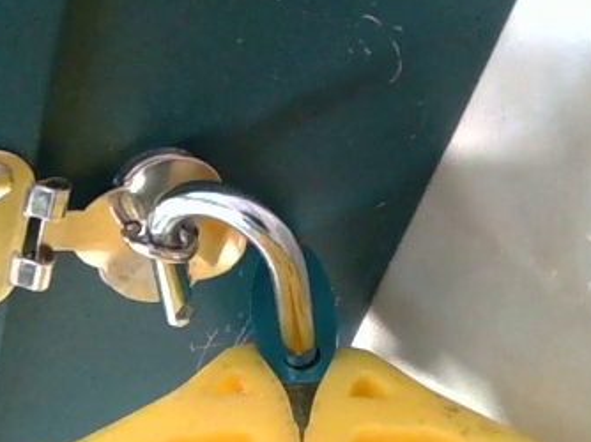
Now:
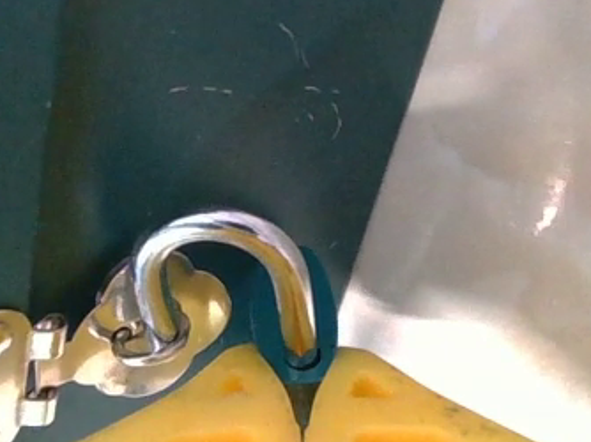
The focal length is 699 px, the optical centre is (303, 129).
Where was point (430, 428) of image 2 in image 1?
on the gripper
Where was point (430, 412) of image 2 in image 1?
on the gripper
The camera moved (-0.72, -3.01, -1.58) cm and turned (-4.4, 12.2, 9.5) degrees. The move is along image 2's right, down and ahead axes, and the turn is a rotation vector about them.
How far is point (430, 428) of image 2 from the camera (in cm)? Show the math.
Same point in image 1: it moves with the camera, so can't triangulate
Depth: about 7.1 cm
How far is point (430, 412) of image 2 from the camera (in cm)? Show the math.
Same point in image 1: it moves with the camera, so can't triangulate
Depth: about 7.4 cm
